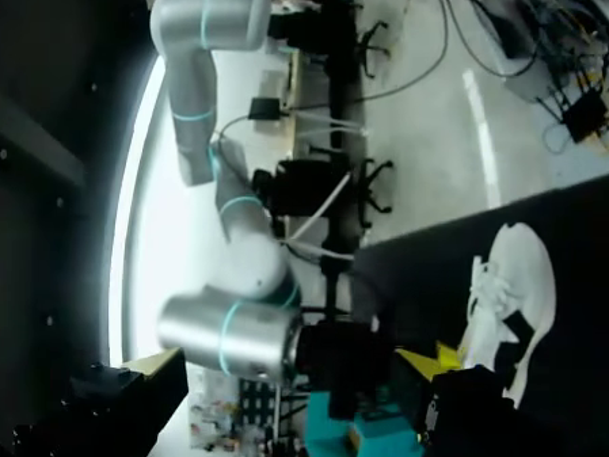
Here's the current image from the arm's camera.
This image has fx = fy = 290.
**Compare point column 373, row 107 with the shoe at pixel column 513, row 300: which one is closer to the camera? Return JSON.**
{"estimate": "shoe at pixel column 513, row 300"}

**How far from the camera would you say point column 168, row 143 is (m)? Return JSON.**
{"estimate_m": 3.173}

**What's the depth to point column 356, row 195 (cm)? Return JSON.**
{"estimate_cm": 256.7}

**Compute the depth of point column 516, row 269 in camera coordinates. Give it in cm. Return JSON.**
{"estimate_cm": 28.5}

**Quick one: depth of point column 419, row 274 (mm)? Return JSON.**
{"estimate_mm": 584}

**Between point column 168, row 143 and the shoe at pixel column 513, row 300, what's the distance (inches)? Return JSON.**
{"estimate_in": 144.5}

